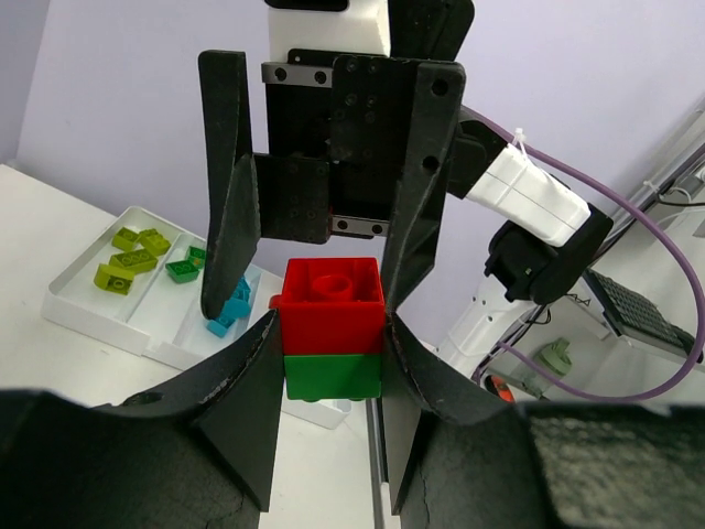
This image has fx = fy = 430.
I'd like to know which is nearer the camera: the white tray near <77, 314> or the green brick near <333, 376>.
green brick

